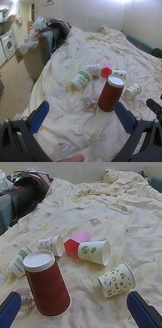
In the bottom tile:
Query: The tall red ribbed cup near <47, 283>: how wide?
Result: 67 mm
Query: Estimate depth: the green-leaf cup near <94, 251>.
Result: 346 mm
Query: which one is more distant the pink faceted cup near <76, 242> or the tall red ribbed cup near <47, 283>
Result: the pink faceted cup
